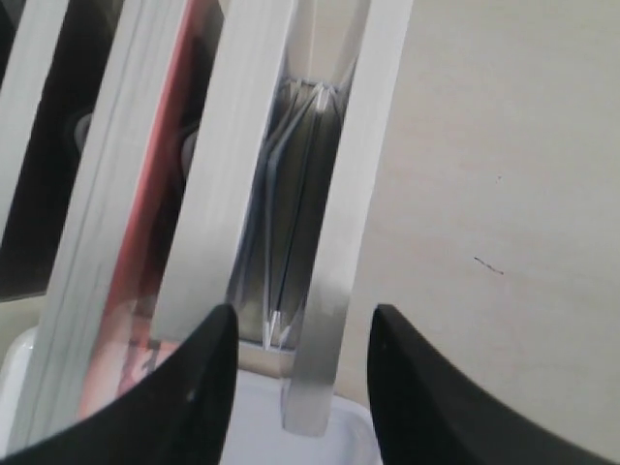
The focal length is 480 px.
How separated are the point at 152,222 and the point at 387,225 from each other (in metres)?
0.218

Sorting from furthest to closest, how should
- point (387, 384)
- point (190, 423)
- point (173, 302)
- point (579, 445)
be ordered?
point (579, 445) > point (173, 302) > point (387, 384) > point (190, 423)

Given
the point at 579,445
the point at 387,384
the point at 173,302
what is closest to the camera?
the point at 387,384

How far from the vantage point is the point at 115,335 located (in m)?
0.136

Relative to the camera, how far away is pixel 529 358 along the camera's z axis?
322mm

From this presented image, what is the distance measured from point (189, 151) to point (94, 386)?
7.1 cm

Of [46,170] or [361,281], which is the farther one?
[361,281]

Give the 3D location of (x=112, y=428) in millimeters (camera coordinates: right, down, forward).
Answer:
(-27, 30, 66)

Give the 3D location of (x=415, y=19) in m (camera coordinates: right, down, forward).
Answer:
(0.077, -0.139, 0.349)

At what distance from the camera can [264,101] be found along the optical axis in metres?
0.129

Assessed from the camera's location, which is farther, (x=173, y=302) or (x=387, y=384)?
(x=173, y=302)

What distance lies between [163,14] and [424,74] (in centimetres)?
24.9

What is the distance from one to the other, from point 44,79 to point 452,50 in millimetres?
287

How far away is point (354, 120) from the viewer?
131 millimetres

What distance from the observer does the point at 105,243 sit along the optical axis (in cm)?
12.7

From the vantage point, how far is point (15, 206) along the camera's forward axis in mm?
133

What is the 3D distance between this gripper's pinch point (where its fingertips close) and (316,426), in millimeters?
23

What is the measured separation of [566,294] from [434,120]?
14.8 centimetres

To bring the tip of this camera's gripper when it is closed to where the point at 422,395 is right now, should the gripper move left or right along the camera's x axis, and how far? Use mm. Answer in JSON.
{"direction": "right", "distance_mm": 20}

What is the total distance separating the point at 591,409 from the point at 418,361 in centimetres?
29.9

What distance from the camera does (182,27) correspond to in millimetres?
133

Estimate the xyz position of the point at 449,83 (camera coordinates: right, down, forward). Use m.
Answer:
(0.100, -0.091, 0.343)

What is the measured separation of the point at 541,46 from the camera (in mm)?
343

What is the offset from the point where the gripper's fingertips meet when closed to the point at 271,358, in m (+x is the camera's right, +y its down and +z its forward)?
(-0.024, 0.068, 0.206)

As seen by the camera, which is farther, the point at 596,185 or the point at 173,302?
the point at 596,185

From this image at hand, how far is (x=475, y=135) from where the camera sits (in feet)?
1.110

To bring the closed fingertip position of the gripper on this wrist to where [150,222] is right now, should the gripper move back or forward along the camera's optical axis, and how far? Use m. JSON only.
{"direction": "forward", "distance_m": 0.020}
